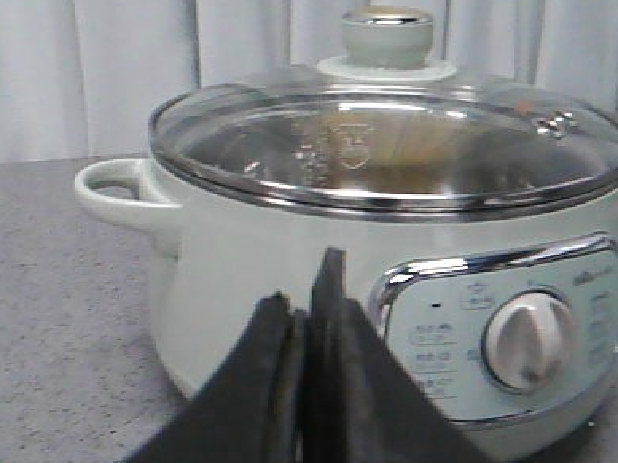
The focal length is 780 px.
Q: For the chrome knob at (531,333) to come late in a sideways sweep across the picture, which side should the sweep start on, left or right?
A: left
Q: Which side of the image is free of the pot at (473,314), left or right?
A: left
